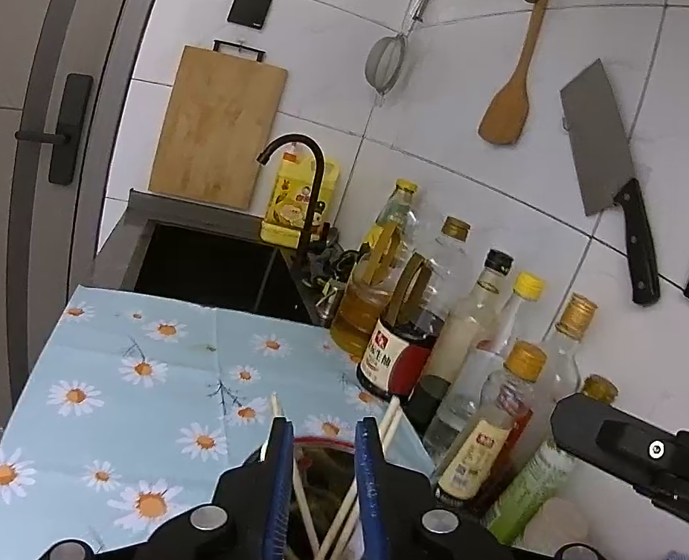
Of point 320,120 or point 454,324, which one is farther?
point 320,120

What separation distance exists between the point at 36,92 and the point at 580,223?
3.818 feet

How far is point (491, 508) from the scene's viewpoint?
16.30 inches

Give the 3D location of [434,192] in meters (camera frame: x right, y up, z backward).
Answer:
(0.155, 0.151, -0.771)

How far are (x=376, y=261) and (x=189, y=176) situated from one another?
0.604 m

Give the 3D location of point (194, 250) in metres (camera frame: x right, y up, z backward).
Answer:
(-0.350, 0.072, -1.038)

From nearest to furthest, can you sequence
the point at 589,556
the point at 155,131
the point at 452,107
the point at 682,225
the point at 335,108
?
the point at 589,556 < the point at 682,225 < the point at 452,107 < the point at 155,131 < the point at 335,108

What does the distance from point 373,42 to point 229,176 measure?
0.494 m

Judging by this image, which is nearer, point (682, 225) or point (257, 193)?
point (682, 225)

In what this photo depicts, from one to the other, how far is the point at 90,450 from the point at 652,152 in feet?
2.028

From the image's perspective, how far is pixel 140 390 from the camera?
1.509ft

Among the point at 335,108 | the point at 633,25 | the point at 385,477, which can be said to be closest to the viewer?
the point at 385,477

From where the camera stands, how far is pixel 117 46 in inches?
35.04

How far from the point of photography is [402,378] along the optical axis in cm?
59.6

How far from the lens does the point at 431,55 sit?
867mm

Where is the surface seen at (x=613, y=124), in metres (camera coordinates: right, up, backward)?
(0.290, 0.173, -0.416)

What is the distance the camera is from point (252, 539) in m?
0.075

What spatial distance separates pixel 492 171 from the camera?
63.2cm

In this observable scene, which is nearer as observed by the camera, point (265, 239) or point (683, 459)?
point (683, 459)

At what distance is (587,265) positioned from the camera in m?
0.446

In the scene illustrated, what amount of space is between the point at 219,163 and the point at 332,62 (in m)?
0.370

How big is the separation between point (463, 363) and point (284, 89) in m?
0.810

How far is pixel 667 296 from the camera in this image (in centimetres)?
34.7
